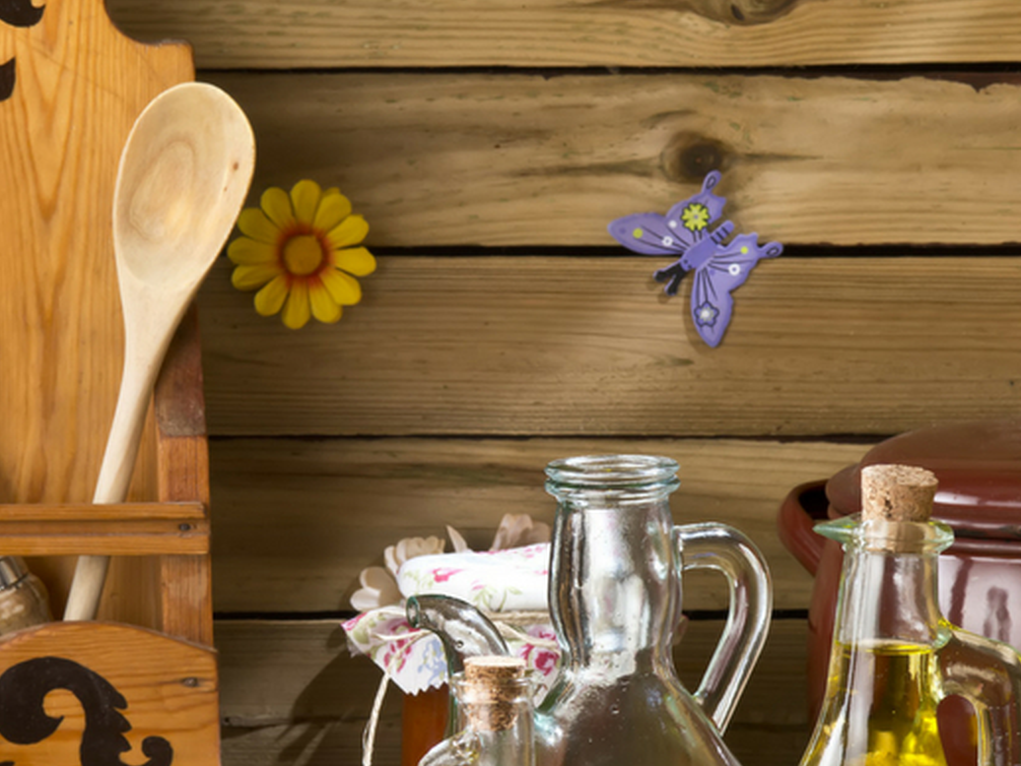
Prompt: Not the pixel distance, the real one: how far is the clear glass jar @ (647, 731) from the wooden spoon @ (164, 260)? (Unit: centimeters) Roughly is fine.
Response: 27

